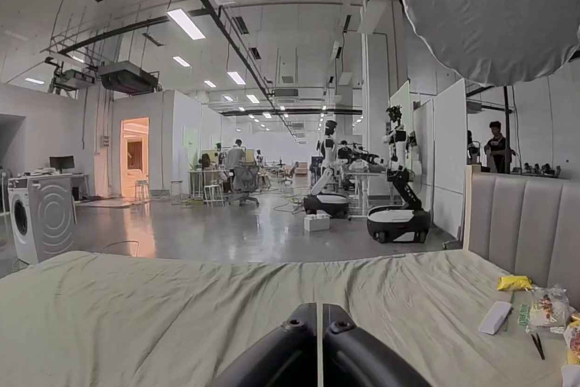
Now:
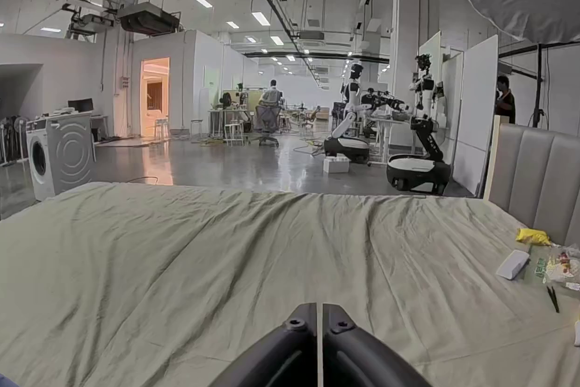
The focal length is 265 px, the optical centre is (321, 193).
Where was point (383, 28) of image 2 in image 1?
[354, 81]
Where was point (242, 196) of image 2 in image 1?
[222, 270]
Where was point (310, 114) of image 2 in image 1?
[289, 170]
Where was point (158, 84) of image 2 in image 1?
[138, 143]
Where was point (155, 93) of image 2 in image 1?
[136, 151]
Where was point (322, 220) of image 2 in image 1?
[301, 292]
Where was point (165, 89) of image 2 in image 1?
[145, 148]
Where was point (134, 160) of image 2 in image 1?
[116, 221]
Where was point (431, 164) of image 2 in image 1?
[410, 213]
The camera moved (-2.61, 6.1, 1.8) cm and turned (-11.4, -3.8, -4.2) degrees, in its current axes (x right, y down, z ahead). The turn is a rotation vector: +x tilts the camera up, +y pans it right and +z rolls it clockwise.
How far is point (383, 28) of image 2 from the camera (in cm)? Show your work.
In image 1: (354, 81)
Lens distortion: too large to triangulate
Estimated depth ≈ 621.6 cm
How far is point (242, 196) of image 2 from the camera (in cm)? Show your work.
In image 1: (222, 270)
Lens distortion: too large to triangulate
Estimated depth ≈ 96.6 cm
